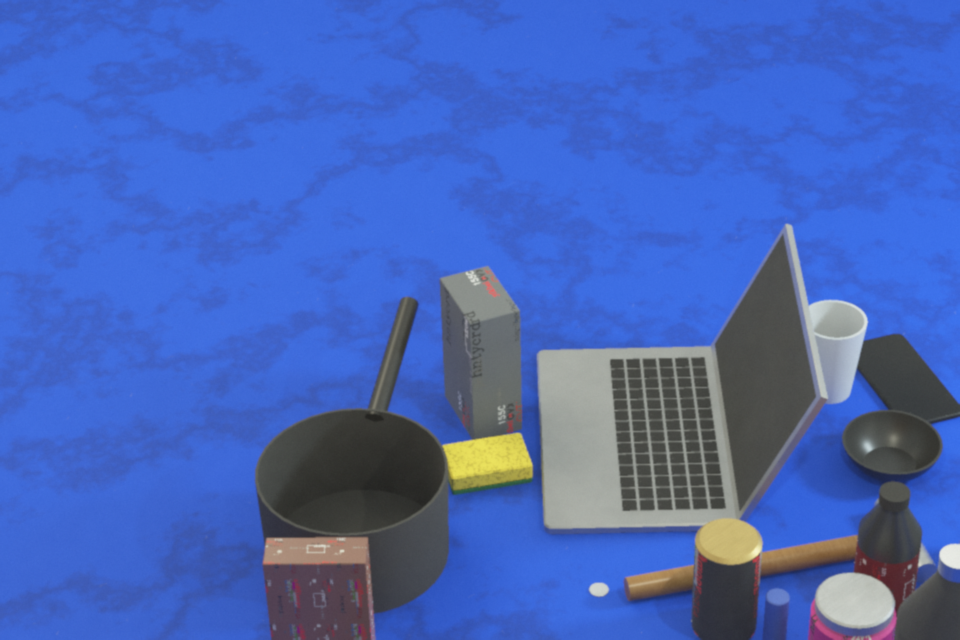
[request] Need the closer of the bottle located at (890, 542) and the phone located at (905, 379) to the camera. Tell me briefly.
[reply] I'd say the bottle.
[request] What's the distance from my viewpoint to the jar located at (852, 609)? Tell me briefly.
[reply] 2.07m, roughly.
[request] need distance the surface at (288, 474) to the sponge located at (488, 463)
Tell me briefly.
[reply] Looks like 0.22m.
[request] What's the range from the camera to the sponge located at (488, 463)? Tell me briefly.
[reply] 2.38m from the camera.
